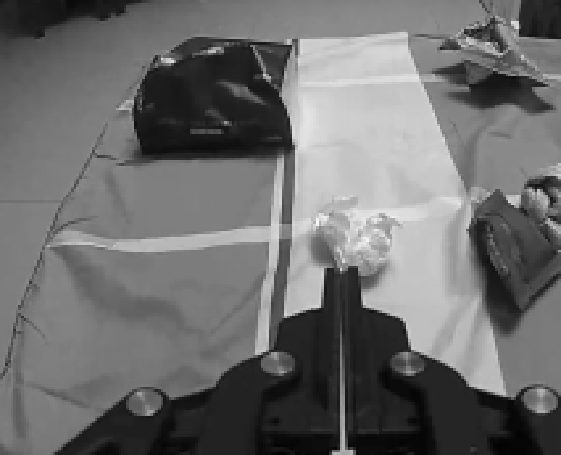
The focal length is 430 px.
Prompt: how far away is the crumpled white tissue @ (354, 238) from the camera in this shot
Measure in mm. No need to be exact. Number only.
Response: 279

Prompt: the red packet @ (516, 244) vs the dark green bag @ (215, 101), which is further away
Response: dark green bag

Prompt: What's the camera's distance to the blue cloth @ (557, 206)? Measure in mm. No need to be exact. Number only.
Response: 269

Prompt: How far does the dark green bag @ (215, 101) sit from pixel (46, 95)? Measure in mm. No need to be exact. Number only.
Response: 1707

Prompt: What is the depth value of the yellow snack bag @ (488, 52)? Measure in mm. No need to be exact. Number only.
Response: 369

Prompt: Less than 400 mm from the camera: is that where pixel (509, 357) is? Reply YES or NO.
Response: YES.

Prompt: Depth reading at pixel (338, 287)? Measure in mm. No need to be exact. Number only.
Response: 111

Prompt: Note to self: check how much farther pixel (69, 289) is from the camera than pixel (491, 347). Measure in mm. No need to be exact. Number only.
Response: 64

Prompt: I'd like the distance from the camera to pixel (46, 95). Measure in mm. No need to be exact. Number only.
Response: 1653

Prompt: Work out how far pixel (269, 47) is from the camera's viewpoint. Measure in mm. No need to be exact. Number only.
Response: 374

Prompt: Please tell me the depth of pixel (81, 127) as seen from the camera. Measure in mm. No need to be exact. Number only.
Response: 1436

